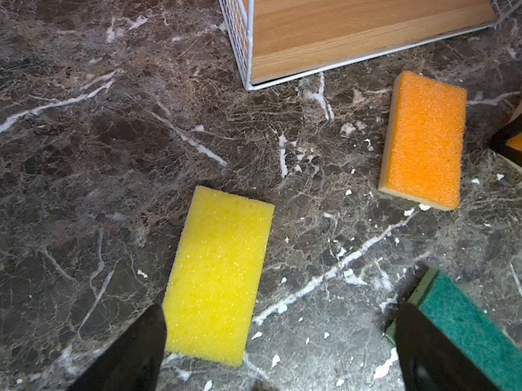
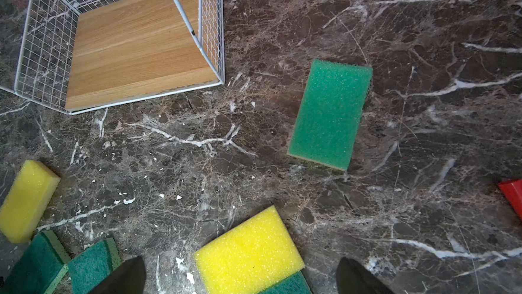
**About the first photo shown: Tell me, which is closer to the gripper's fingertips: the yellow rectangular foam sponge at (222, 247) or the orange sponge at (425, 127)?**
The yellow rectangular foam sponge.

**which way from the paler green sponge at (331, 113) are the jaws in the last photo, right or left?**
Left.

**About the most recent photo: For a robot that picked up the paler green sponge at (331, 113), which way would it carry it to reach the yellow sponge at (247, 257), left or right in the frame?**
Left.

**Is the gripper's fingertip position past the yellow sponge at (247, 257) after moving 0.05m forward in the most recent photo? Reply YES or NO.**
NO.

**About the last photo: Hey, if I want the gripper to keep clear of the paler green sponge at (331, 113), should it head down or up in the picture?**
Down.

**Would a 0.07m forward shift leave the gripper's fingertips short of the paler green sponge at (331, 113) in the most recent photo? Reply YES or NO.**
YES.

